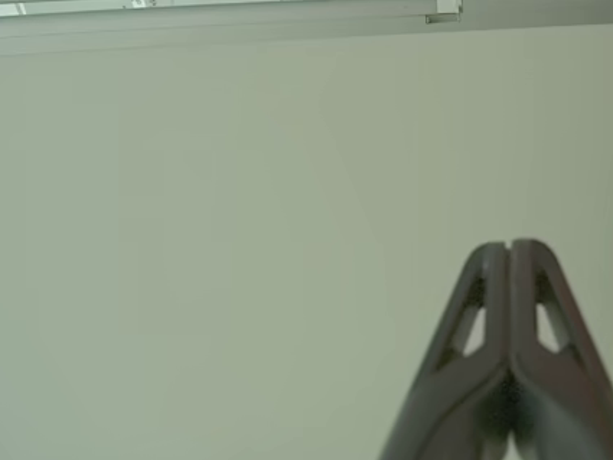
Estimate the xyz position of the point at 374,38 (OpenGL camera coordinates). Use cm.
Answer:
(6.3, 18.1, -67.1)

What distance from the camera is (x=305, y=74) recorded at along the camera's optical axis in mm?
708

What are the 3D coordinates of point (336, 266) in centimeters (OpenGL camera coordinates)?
(3.6, -4.3, -83.6)

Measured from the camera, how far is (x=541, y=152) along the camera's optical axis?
705mm

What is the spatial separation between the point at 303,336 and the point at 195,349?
0.141 m

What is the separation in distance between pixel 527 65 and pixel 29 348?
2.356 ft

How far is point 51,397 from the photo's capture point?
3.445ft

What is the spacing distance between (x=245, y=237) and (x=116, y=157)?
0.513 ft

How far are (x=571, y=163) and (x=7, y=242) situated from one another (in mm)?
641

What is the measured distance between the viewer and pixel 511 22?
2.092 feet

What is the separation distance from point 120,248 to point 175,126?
0.181 metres

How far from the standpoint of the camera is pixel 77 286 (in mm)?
924

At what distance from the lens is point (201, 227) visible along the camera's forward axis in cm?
84.0

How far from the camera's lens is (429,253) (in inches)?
31.54

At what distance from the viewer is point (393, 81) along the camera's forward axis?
0.694 metres

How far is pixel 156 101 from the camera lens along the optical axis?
75.9cm

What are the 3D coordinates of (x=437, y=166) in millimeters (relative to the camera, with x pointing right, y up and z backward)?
(136, 66, -737)

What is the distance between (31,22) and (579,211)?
577 mm
